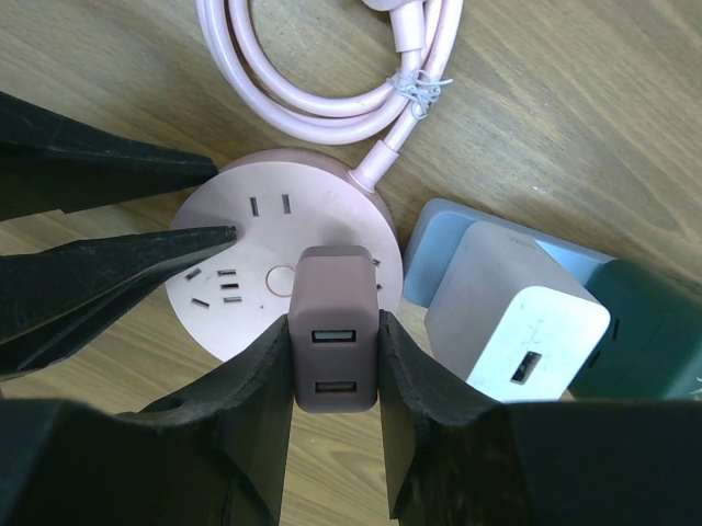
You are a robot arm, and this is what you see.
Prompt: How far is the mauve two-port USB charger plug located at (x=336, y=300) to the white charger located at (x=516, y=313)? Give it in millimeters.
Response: 54mm

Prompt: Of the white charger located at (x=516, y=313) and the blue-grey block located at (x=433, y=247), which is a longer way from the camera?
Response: The blue-grey block

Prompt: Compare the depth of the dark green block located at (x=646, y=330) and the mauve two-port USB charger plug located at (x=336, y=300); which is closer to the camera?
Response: The mauve two-port USB charger plug

